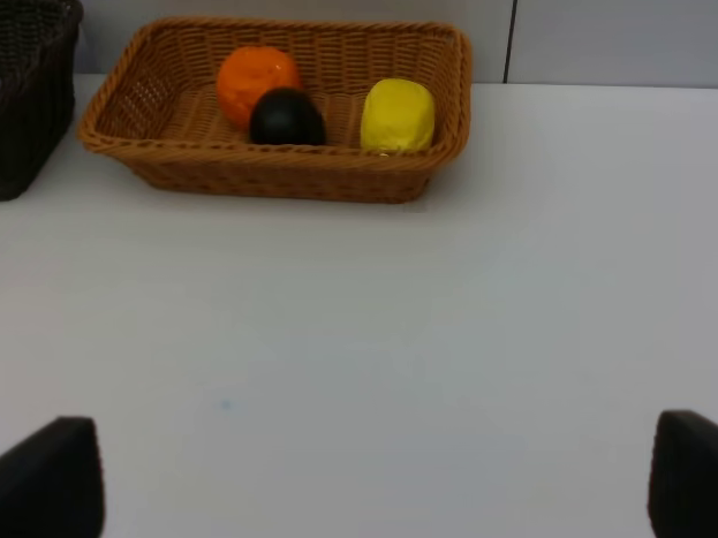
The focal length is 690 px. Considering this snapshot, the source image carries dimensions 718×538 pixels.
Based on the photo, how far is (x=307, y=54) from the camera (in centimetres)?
62.8

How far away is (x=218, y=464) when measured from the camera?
40.5cm

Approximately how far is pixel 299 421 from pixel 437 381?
9.0 cm

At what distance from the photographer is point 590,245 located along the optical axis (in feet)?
1.679

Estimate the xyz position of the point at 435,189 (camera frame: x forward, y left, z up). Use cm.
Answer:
(56.3, -6.2, 6.4)

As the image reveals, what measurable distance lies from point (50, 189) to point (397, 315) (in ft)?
1.052

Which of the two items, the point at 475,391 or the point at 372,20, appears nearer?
the point at 475,391

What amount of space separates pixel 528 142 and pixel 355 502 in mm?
353

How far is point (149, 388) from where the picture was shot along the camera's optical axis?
44.4 centimetres

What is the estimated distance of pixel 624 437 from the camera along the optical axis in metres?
0.405

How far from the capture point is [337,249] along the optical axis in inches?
20.57

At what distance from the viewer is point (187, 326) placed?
1.567ft

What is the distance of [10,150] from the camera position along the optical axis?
0.543 meters

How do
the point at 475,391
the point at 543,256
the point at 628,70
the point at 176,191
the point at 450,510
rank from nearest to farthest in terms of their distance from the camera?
the point at 450,510 < the point at 475,391 < the point at 543,256 < the point at 176,191 < the point at 628,70

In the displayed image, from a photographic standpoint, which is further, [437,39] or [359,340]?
[437,39]

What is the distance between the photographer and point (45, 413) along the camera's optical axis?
43.5 cm

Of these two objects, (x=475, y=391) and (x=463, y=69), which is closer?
(x=475, y=391)

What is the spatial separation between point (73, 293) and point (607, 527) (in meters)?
0.382

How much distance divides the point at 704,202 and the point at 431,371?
0.265 m

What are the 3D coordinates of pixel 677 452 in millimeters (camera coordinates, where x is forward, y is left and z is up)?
(110, -50, -29)

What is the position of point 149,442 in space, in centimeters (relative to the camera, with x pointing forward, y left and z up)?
(41.7, 12.5, -10.4)

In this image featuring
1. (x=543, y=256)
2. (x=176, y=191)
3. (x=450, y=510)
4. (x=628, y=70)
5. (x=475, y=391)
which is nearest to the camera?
(x=450, y=510)

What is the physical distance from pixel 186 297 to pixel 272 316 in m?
0.066
